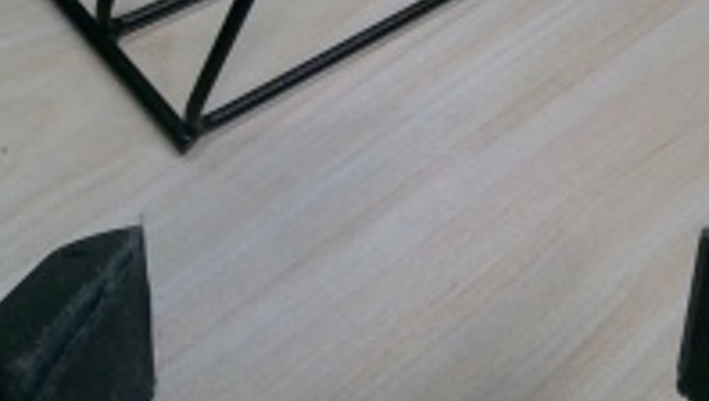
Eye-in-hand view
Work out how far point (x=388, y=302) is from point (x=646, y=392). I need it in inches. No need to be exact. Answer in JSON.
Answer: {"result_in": 2}
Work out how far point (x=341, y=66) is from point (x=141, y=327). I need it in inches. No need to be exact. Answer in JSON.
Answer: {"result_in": 4}
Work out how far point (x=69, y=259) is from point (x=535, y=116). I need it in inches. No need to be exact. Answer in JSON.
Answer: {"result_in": 5}
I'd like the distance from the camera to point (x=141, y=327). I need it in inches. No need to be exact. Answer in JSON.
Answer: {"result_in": 3}
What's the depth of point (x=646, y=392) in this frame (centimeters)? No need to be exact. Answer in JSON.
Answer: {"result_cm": 15}
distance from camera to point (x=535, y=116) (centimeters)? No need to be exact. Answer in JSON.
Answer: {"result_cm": 18}
